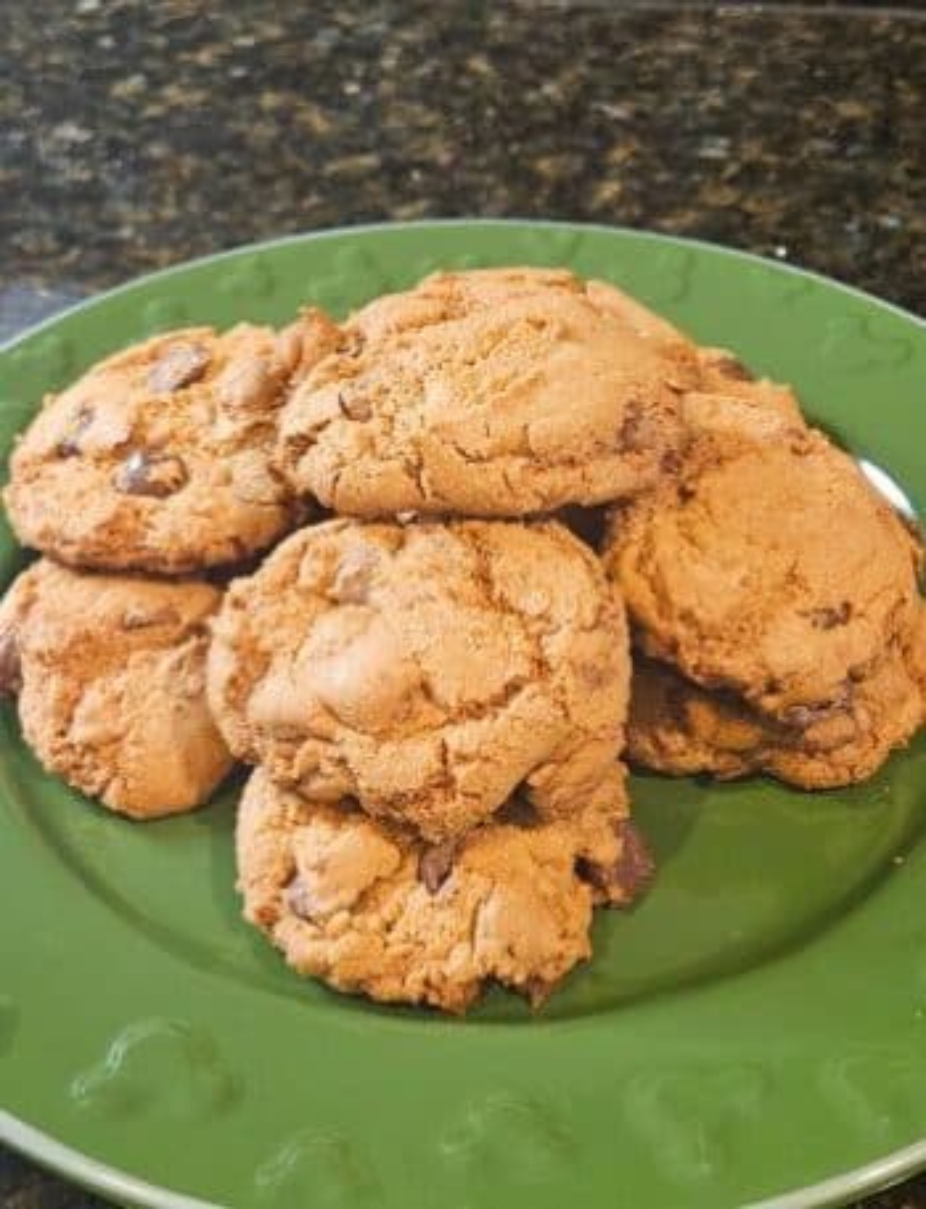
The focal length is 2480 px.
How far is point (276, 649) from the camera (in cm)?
42.8
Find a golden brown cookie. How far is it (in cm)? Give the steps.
Position in the image: (488, 403)
Endpoints: (281, 424), (694, 376)
Size in pixels = √((694 − 281)² + (424 − 376)²) = 416 px
True size ≈ 7.1 cm
Depth = focal length × true size / size in pixels = 2480 × 7.1 / 416 = 42.3 cm
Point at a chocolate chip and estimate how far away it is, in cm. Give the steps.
Position in the image: (623, 866)
Endpoints: (599, 890), (641, 837)
Size in pixels = √((641 − 599)² + (890 − 837)²) = 68 px
True size ≈ 1.2 cm
Depth = focal length × true size / size in pixels = 2480 × 1.2 / 68 = 43.8 cm
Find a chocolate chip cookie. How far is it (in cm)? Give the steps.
Position in the image: (427, 670)
Endpoints: (210, 654), (623, 686)
Size in pixels = √((623 − 210)² + (686 − 654)²) = 414 px
True size ≈ 6.9 cm
Depth = focal length × true size / size in pixels = 2480 × 6.9 / 414 = 41.3 cm
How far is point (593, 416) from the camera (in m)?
0.420
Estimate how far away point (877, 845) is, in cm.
44.0
